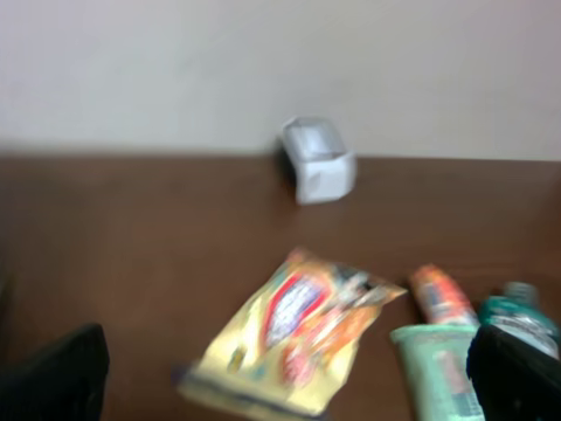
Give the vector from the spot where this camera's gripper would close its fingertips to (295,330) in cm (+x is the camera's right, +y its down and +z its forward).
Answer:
(1.2, 7.0, 23.4)

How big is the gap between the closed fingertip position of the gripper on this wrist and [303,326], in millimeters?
254

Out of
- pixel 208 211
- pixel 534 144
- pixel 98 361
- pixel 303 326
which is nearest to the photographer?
pixel 98 361

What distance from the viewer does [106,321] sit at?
0.356 metres

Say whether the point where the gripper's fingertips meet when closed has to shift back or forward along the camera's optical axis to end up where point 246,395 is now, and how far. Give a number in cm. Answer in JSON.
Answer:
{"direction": "forward", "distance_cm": 17.7}

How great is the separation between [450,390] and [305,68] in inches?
19.90

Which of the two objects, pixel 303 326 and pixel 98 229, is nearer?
pixel 303 326

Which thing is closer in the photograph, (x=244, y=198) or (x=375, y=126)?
(x=244, y=198)

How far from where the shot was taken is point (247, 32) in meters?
0.570

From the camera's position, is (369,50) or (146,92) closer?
(146,92)

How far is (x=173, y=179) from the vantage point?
576mm

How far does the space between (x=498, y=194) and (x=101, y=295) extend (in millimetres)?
699

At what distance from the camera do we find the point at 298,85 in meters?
0.638

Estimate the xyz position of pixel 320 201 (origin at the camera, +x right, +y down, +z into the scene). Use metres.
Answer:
(0.062, -0.014, 0.586)

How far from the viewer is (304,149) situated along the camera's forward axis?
57.2 cm

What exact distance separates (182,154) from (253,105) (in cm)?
14.4

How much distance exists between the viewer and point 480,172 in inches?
31.17

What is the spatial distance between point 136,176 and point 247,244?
21.7 centimetres

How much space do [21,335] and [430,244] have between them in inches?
19.47

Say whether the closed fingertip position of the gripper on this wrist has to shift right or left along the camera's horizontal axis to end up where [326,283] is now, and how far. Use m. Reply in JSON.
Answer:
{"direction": "right", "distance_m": 0.044}

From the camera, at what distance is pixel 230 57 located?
584mm

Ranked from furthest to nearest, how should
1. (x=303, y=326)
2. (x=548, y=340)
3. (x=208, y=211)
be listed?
(x=208, y=211)
(x=548, y=340)
(x=303, y=326)

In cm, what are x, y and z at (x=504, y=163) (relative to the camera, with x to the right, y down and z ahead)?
(51.5, -10.9, 86.1)

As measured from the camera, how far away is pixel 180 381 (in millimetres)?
312

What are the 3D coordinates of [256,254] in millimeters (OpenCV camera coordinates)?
(-29, 54, 467)

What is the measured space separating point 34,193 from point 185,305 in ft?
0.908

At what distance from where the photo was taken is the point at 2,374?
2.65 inches
